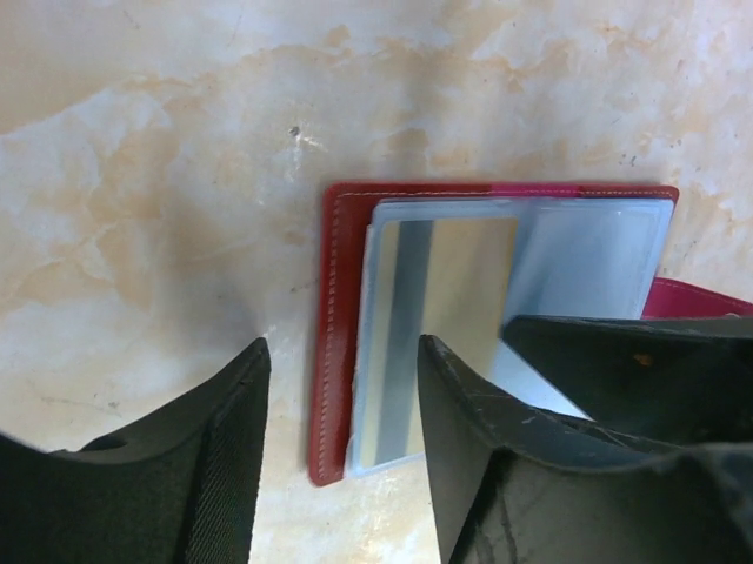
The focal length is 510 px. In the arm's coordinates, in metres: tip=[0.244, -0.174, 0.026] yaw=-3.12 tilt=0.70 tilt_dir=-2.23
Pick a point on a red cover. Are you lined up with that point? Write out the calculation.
Red cover: at (354, 199)
Going straight down, the gripper lands at: (328, 332)
Offset right in the picture: about 0.007 m
Offset up in the picture: about 0.043 m
Picture right, in the arm's axes = (cos(yaw), sin(yaw)) = (cos(-3.12), sin(-3.12)) = (-1.000, -0.022)
Picture up, in the arm's axes = (-sin(yaw), cos(yaw)) = (0.022, -1.000)
Move = offset right * picture right + offset up * picture up = 0.007 * (-1.000, -0.022) + 0.043 * (0.022, -1.000) = (-0.006, -0.043) m
Target = tip + move = (0.244, -0.174) + (-0.006, -0.043) = (0.238, -0.217) m
Length of the move = sqrt((-0.006)^2 + (-0.043)^2) = 0.043 m
Lined up (within 0.02 m)? 0.043 >= 0.02, so no
